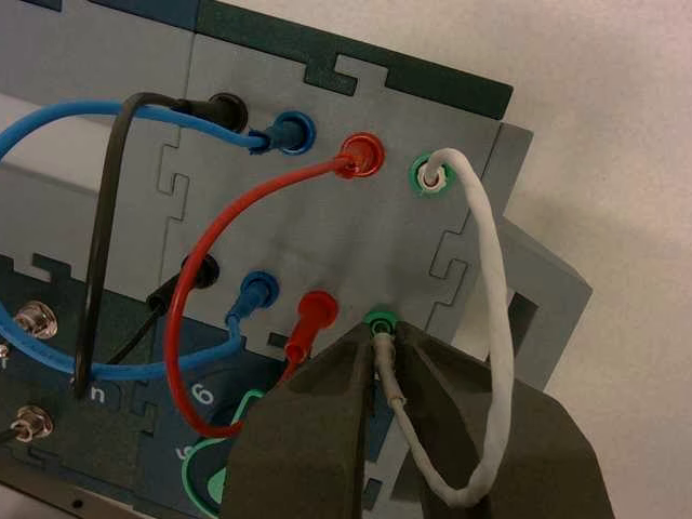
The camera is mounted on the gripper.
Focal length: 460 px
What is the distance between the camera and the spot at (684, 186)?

19.7 cm.

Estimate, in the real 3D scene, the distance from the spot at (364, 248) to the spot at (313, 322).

3.0 cm.

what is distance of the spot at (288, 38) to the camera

13.9 cm.

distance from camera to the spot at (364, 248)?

15.6 cm.

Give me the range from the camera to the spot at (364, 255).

15.6 cm.

